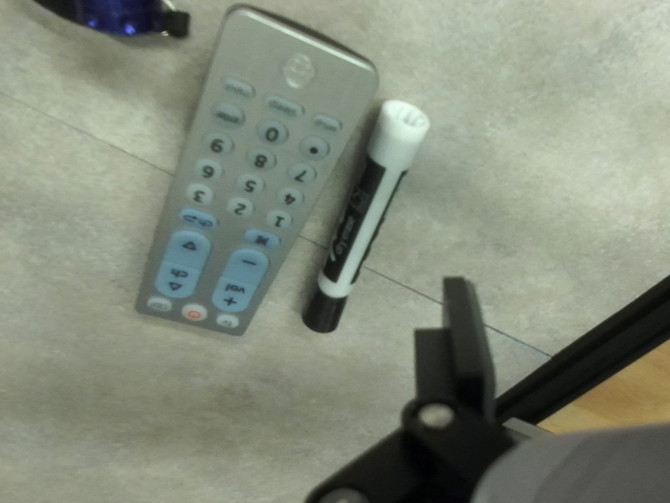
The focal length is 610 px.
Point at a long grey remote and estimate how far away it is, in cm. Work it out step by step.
Position in the image: (288, 87)
Endpoints: (182, 155), (316, 198)
Size in the image = sqrt((316 - 182)^2 + (198 - 155)^2) = 141 px
Real size ≈ 4.7 cm
Distance from the camera = focal length * real size / size in the image = 610 * 4.7 / 141 = 20.3 cm
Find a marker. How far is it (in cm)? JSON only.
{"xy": [402, 123], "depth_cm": 21.6}
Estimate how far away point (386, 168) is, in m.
0.226
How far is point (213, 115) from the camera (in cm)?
19.6
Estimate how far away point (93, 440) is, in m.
0.372
